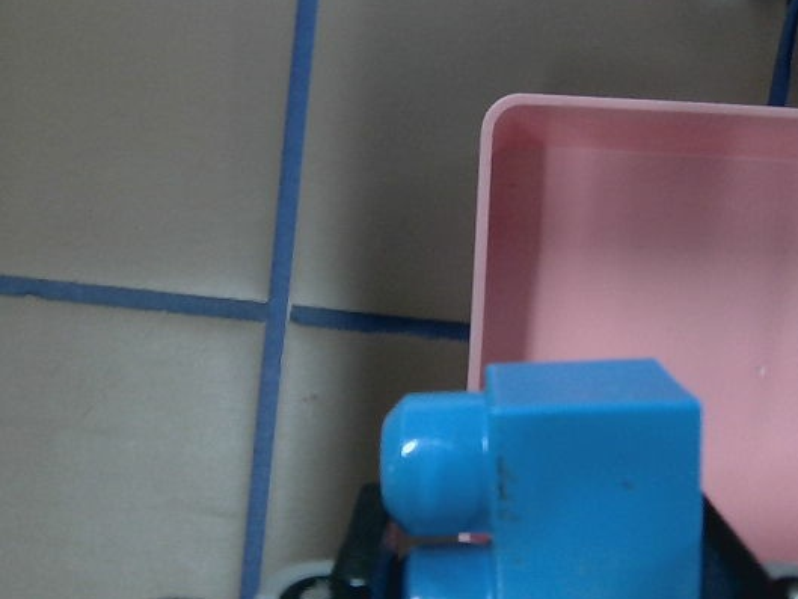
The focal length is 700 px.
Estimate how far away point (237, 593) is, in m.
0.354
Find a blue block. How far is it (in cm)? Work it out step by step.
Pixel: (581, 486)
Edges: (380, 489), (700, 489)
Apparent size = 700 - 380 = 320 px
Physical size ≈ 6.1 cm
Depth = focal length * physical size / apparent size = 700 * 6.1 / 320 = 13.3 cm
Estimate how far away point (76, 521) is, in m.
0.345
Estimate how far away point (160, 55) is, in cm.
32.7
